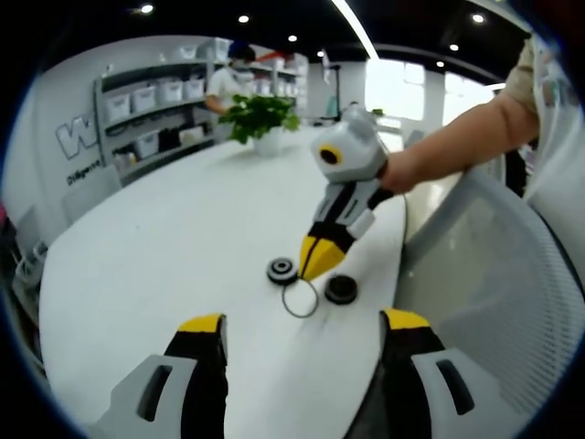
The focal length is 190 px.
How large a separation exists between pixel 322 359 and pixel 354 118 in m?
0.26

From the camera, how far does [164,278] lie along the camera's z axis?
263 mm

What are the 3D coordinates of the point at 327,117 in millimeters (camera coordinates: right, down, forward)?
(307, -1146, 1832)

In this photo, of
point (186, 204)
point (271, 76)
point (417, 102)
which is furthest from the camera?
point (417, 102)

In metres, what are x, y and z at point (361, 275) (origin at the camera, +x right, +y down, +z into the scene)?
(0.092, 0.074, 0.269)

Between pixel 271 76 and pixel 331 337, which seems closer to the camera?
pixel 331 337

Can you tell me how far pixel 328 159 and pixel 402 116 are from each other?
201.12 inches

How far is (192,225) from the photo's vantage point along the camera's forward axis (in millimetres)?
391

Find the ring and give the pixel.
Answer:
(299, 301)

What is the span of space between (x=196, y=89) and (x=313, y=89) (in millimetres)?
3307

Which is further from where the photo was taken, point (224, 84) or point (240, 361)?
point (224, 84)

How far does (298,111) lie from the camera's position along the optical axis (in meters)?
3.71

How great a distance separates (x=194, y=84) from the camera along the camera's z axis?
156.2cm

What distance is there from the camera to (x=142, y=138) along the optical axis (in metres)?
1.46

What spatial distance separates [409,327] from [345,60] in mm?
5689

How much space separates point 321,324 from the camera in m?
0.21

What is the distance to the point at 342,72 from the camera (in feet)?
12.44

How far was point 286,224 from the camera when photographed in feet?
1.25
